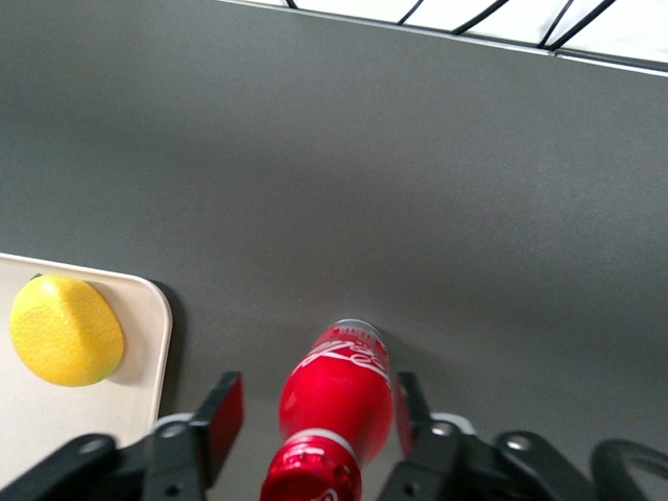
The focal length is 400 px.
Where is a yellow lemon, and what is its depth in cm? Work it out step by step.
Position in the image: (66, 330)
Endpoints: (22, 288), (109, 375)
Size in the image = √((109 - 22)² + (375 - 288)²) = 123 px
Physical size ≈ 8.2 cm
Distance = focal length × physical size / size in the image = 400 × 8.2 / 123 = 26.7 cm
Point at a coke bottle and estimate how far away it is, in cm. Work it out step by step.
Position in the image: (339, 391)
Endpoints: (279, 404), (389, 427)
Size in the image = √((389 - 279)² + (427 - 404)²) = 112 px
Physical size ≈ 4.7 cm
Distance = focal length × physical size / size in the image = 400 × 4.7 / 112 = 16.8 cm
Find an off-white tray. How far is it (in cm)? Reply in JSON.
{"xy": [42, 428], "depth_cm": 30.4}
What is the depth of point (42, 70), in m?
0.314
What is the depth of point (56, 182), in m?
0.309
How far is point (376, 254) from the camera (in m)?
0.289
